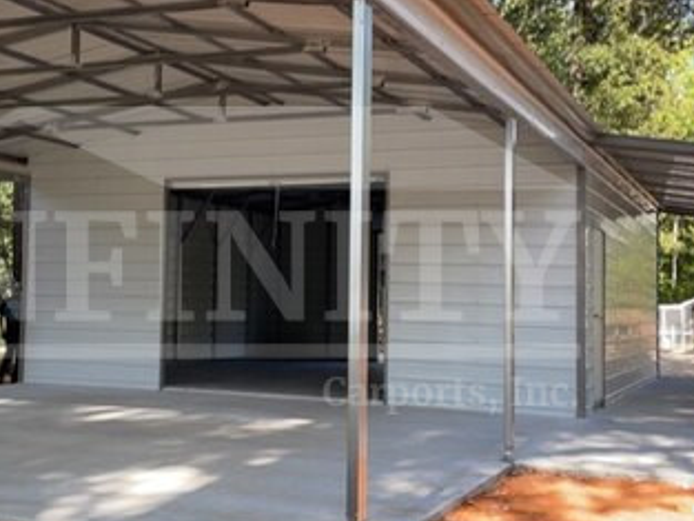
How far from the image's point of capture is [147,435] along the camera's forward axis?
697 cm

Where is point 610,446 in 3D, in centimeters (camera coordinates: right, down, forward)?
(188, 135, 731)

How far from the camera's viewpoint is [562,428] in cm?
815

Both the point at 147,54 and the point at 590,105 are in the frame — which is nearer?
the point at 147,54

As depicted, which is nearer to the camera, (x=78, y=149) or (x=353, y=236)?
(x=353, y=236)

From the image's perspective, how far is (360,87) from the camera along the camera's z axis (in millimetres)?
4009

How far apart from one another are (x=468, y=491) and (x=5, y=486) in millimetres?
2531

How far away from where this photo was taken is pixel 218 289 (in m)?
15.1

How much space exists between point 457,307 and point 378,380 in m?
2.47

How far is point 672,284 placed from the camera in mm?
31904

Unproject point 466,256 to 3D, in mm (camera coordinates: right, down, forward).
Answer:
(1072, -40, 9057)

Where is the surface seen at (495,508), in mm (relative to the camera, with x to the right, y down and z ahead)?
(778, 1324, 5306)

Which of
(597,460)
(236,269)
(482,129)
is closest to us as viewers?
(597,460)

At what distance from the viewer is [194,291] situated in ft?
44.7

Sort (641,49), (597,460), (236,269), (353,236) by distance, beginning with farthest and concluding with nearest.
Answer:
(641,49), (236,269), (597,460), (353,236)

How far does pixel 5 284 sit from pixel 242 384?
11.3ft

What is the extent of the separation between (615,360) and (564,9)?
1057 cm

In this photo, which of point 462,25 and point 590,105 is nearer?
point 462,25

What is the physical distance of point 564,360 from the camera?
888cm

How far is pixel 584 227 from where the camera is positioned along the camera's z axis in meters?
8.90

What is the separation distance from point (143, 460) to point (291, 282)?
476 inches

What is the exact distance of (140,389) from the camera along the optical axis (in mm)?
10016

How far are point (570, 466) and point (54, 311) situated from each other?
20.4ft
